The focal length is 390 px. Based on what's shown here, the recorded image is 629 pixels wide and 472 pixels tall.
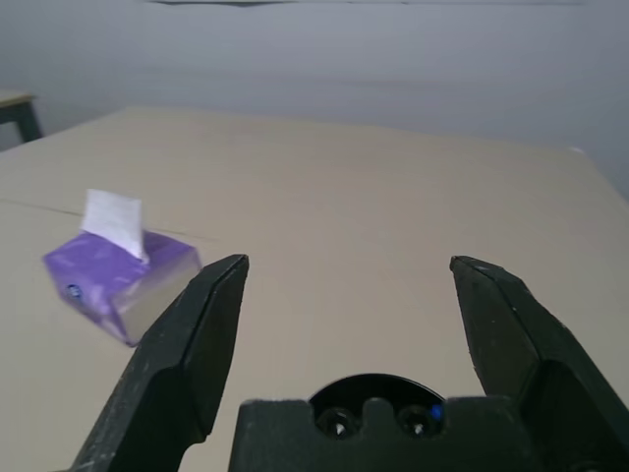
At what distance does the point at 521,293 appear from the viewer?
94mm

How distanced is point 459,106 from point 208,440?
1.249 m

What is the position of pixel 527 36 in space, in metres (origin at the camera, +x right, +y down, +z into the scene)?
(0.628, -0.570, 1.103)

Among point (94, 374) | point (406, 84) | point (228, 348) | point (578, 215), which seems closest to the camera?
point (228, 348)

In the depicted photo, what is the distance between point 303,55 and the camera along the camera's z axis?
1.297 m

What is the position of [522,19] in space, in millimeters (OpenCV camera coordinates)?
(604, -611, 1085)

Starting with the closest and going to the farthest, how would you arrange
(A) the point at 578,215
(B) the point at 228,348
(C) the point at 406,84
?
(B) the point at 228,348
(A) the point at 578,215
(C) the point at 406,84

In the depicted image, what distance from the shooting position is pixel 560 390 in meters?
0.073

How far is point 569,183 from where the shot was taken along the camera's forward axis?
0.709 meters

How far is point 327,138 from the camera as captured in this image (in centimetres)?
90.6

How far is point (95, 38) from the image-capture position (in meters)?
1.483

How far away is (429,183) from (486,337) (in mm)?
625

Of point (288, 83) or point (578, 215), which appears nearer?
point (578, 215)

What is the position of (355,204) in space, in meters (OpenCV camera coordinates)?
(0.073, -0.049, 0.613)

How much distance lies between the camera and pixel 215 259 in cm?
48.0

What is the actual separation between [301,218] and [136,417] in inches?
20.06

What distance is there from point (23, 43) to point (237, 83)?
3.161 feet

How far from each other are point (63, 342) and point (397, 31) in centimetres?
120.9

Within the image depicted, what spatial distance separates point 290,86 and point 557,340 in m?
1.400

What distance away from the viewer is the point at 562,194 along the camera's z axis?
66.4cm

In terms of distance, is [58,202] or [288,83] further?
[288,83]

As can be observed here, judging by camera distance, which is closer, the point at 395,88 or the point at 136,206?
the point at 136,206

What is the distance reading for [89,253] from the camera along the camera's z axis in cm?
37.7
